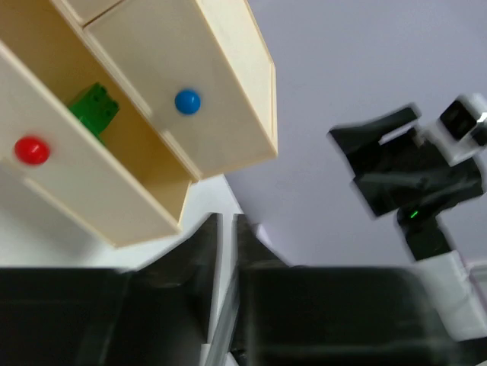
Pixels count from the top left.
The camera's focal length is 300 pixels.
(1) Measuring each object's horizontal distance from the right edge of the image, which is closer, the blue knob located at (188, 102) or the smaller green lego located at (95, 110)?
Solution: the blue knob
(2) Seen from the camera, which direction should I sweep my arm to get from the red knob located at (33, 152) over to the blue knob located at (188, 102): right or left?
Solution: right
